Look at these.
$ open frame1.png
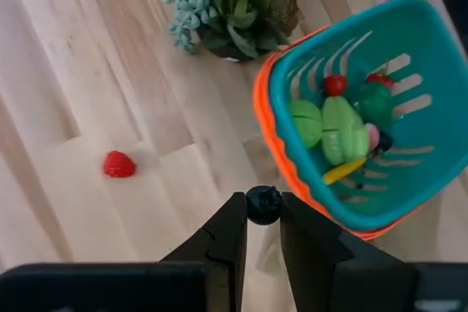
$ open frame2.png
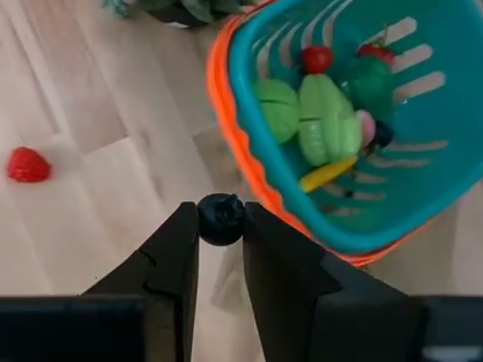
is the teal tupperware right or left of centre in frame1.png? Right.
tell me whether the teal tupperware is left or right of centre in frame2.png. Right.
